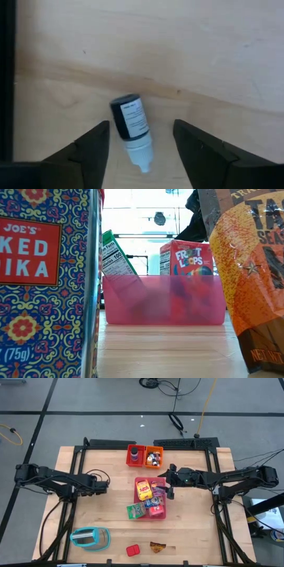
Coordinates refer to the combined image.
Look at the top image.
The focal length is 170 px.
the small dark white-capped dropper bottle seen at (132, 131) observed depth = 9.3 cm
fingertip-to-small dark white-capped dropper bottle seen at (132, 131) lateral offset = 0.6 cm left
